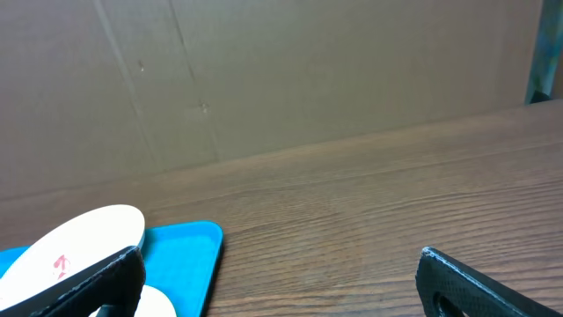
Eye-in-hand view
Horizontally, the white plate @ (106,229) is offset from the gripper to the left.
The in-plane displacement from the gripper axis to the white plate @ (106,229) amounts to 27.2 centimetres left and 21.6 centimetres down.
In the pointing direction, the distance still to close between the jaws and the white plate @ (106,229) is 28.4 centimetres.
